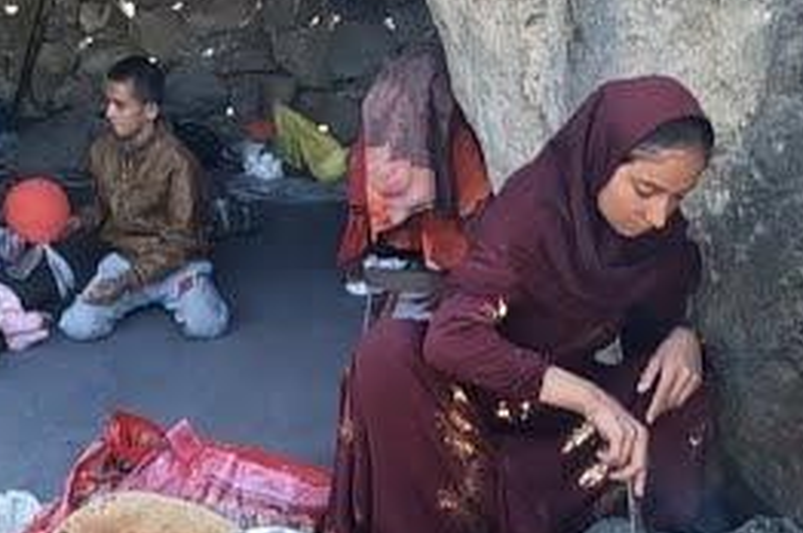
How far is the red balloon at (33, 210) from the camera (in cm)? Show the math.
Edge pixels: (2, 212), (73, 212)
True size ≈ 27.3 cm
Size in the image = 73 - 2 = 71 px
Focal length ≈ 1480 px
Depth = focal length × true size / size in the image = 1480 × 27.3 / 71 = 569.1 cm
